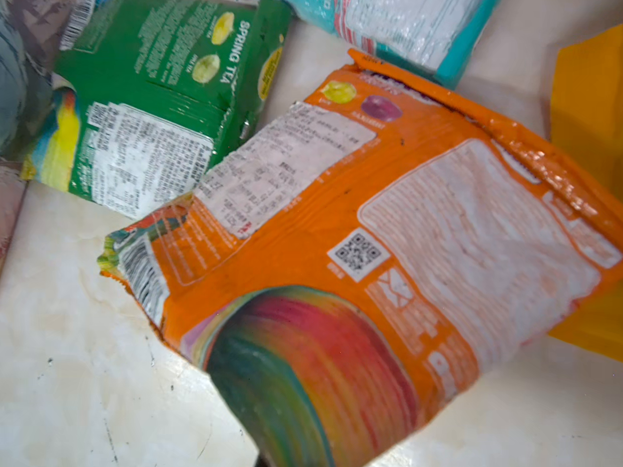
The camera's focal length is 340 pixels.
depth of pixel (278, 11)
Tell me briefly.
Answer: That's 6.9 in.
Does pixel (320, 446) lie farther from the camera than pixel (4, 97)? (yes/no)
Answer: No.
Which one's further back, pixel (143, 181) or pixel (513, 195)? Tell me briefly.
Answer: Pixel (143, 181) is farther.
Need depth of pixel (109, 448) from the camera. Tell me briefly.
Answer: It's roughly 8.0 in from the lens.
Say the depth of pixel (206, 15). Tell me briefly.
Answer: I'd estimate 7.1 in.
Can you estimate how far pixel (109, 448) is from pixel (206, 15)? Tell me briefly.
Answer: About 9.6 in apart.
